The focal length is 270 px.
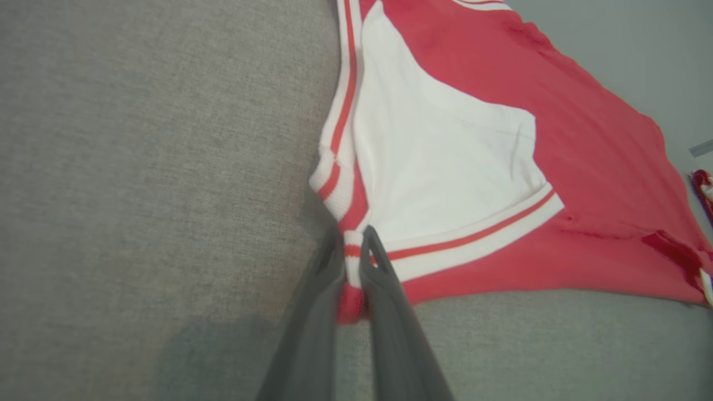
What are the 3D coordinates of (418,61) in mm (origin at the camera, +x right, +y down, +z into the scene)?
(39, -98, 173)

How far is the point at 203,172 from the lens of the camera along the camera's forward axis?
0.105m

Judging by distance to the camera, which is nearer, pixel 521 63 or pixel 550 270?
pixel 550 270

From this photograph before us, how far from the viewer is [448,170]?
0.153m

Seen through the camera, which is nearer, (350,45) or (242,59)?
(242,59)

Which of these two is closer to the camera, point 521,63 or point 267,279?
point 267,279

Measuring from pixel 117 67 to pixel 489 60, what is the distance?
232 mm

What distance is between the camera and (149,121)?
103 millimetres

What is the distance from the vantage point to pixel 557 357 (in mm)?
157

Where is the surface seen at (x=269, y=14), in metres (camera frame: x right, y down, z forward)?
(-0.047, -0.108, 0.143)

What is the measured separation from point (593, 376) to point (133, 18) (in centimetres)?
32.0

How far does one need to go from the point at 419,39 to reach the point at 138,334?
21.4cm

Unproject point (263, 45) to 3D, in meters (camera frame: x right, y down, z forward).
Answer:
(-0.047, -0.085, 0.134)

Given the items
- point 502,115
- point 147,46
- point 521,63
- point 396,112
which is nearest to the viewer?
point 147,46

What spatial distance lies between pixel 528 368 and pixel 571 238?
92 millimetres

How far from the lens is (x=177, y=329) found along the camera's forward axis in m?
0.090

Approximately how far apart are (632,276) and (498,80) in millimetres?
176

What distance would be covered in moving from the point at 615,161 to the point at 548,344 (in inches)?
7.34

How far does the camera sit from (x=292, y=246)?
0.111 meters

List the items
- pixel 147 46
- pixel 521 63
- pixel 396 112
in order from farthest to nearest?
pixel 521 63
pixel 396 112
pixel 147 46

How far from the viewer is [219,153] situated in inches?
4.32

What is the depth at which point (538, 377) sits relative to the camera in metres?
0.148

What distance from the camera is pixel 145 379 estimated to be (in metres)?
0.084
